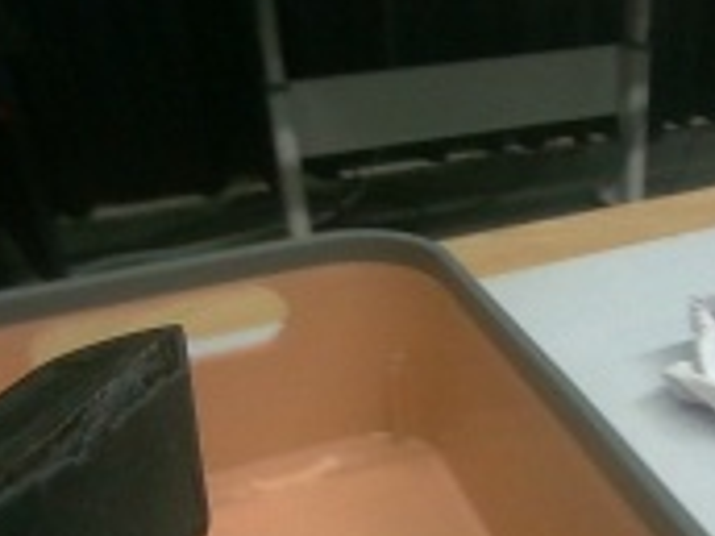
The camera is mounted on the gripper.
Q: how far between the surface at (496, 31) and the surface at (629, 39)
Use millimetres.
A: 316 millimetres.
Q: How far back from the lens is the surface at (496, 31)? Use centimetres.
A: 202.5 centimetres.
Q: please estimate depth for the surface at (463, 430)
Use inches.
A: 12.7 inches.
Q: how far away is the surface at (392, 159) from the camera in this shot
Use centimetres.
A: 234.2 centimetres.
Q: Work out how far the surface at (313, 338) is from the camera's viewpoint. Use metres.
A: 0.351 metres.
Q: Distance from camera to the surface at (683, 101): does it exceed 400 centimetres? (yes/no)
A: No.
